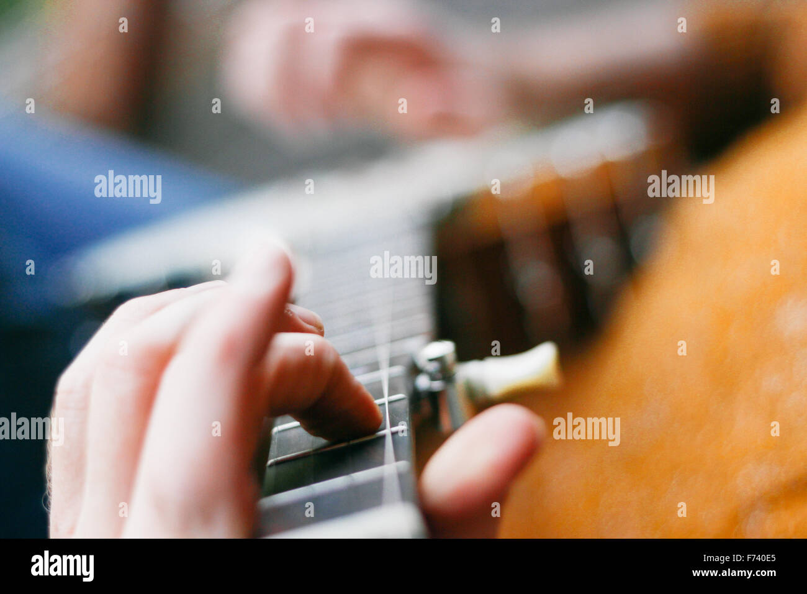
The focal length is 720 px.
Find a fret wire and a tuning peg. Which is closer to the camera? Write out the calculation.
Fret wire: at (331, 486), depth ≈ 15.8 cm
Tuning peg: at (480, 379), depth ≈ 19.8 cm
Comparison: 15.8 < 19.8
Closer: fret wire
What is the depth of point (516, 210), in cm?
25.6
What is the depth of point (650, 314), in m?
0.214
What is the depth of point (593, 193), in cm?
25.5
